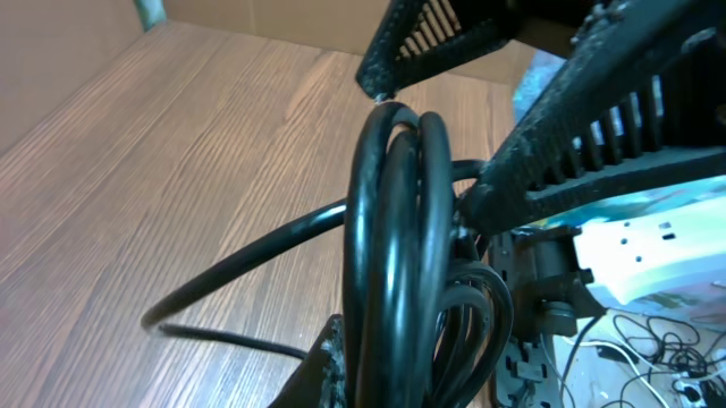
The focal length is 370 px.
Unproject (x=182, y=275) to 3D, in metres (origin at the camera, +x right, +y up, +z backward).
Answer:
(-0.229, -0.090, -0.462)

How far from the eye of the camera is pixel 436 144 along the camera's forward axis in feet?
0.25

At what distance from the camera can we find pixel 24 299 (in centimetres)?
42.4

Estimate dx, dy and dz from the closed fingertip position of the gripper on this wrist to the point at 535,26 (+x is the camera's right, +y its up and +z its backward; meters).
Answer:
(0.075, 0.111, -0.063)

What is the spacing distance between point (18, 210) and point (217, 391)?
1.250 ft

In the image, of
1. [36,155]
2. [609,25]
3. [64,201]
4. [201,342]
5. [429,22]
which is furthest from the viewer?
[36,155]

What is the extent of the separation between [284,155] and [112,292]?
0.30m

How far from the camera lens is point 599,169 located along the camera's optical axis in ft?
0.31

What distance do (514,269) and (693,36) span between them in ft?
1.08

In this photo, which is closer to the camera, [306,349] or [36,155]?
[306,349]

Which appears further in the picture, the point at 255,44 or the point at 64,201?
the point at 255,44

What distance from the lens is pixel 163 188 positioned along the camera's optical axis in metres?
0.54

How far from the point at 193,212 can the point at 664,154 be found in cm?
53.3

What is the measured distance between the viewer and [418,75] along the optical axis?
0.17m

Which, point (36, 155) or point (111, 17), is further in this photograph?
point (111, 17)

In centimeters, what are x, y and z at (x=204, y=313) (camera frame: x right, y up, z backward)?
(-18.9, -12.9, -43.5)

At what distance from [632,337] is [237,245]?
4.800 feet

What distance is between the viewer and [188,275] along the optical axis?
0.46 m

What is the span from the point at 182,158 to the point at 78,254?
195 millimetres

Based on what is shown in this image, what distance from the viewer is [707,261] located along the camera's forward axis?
0.26m

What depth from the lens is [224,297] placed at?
448 millimetres

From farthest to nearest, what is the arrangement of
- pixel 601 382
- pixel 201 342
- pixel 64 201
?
pixel 601 382 → pixel 64 201 → pixel 201 342

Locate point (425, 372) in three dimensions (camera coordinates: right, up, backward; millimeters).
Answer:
(11, -29, -63)

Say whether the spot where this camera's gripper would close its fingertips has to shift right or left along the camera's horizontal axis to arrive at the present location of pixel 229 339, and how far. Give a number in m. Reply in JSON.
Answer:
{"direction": "left", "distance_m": 0.153}

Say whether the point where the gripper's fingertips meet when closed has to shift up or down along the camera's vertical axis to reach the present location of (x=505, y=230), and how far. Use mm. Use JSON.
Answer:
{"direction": "up", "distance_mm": 27}

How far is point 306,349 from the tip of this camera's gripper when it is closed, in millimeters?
360

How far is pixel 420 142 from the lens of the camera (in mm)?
77
